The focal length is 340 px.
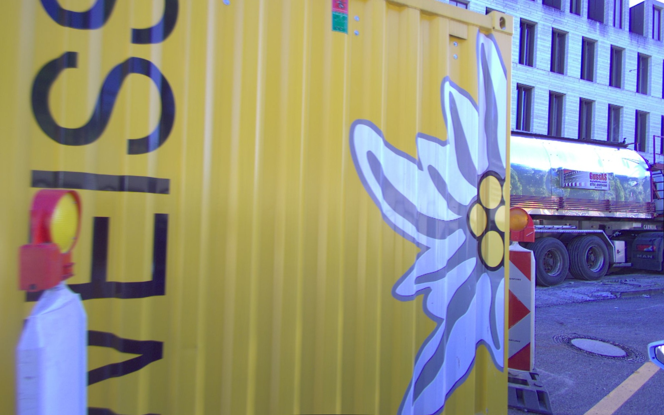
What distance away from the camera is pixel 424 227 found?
1979 mm

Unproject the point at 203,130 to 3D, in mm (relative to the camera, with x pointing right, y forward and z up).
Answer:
(-598, 1557, 349)

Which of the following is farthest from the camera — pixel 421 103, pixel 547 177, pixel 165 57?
pixel 547 177

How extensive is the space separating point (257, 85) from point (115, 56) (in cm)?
56

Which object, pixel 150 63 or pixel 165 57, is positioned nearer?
pixel 165 57

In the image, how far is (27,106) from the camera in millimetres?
1293

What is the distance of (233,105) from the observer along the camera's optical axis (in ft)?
4.63

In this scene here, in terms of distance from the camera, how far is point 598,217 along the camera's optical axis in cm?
936

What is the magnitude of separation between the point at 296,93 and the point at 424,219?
3.26 feet

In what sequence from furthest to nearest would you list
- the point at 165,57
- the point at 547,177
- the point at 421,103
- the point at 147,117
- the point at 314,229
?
1. the point at 547,177
2. the point at 421,103
3. the point at 314,229
4. the point at 165,57
5. the point at 147,117

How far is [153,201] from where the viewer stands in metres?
1.31

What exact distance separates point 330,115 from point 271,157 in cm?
37

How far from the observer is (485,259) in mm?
6873

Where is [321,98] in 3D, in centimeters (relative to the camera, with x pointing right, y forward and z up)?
(-7, 179, 57)

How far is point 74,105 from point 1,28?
0.35 metres

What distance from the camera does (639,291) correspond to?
6.64 meters

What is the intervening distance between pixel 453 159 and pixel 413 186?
0.38m

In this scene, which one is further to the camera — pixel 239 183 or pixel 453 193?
pixel 453 193

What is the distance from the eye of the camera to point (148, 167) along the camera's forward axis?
128cm

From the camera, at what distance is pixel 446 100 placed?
2058 mm

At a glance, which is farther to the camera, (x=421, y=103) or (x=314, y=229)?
(x=421, y=103)

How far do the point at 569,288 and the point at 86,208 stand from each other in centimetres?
821

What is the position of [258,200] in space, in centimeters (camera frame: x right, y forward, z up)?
(-32, 146, 4)
